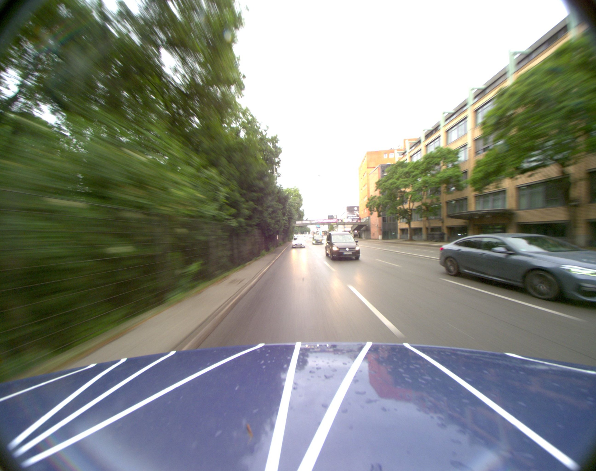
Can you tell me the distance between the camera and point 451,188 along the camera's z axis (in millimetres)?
35525

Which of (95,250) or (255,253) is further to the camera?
(255,253)

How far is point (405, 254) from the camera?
15.5 metres

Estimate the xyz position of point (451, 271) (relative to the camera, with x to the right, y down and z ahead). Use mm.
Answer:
(5241, 1136, 7185)

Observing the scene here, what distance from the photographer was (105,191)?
13.5 ft

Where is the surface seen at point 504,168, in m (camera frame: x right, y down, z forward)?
(15.40, -5.21, 15.73)

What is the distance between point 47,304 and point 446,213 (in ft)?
145

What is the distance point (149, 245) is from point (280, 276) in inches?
206

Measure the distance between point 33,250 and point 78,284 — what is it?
0.83 metres

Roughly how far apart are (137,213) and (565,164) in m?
24.7

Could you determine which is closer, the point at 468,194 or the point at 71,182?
the point at 71,182

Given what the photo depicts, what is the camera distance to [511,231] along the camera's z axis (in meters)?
24.6

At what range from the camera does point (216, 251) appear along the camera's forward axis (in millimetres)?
8150

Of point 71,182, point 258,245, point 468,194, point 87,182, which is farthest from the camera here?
point 468,194

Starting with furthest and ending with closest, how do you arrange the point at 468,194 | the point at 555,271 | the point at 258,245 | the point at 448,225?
the point at 448,225 → the point at 468,194 → the point at 258,245 → the point at 555,271

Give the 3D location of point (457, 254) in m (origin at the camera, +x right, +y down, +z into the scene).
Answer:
(5.22, 0.54, 6.91)

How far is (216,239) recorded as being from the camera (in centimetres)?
791

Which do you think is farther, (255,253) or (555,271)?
(255,253)

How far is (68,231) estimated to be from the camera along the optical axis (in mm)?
3170

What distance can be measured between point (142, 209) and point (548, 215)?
1295 inches

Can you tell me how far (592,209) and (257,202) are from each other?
2796 cm

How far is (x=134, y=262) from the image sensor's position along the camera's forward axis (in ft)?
13.9

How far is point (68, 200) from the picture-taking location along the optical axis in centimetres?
365
